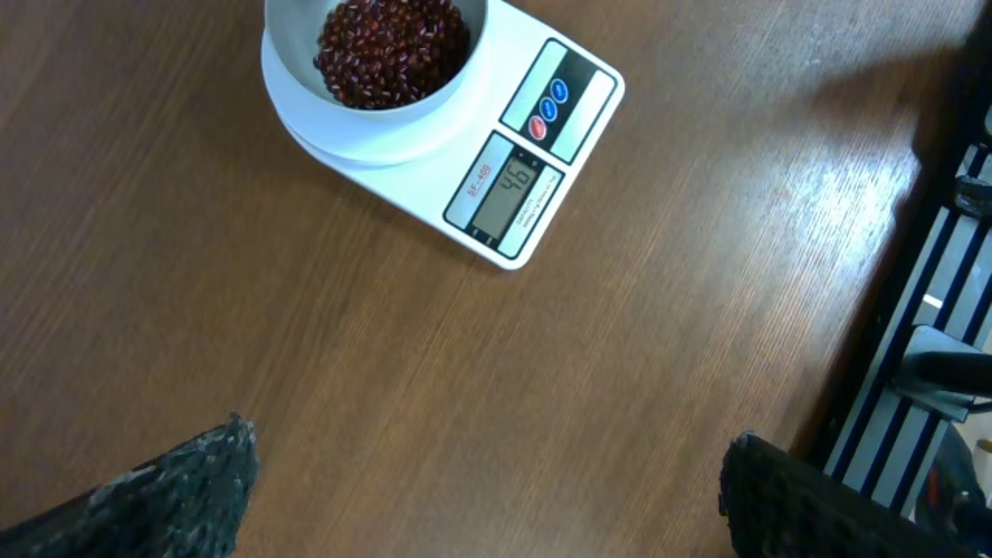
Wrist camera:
1. Does the extended centerline of the gripper come within 2 inches of the scale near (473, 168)? Answer yes or no.
Yes
2. Does the bowl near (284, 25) appear on the left or right relative to the tool tip? Tell me briefly.
My answer: left.
3. How far does the arm still need to advance before the fingertips are even with the scale? Answer in a sentence.
It's 10.0 inches.
4. How far must the end effector move forward until its tips are level with the bowl? Tell me briefly.
9.6 inches forward.
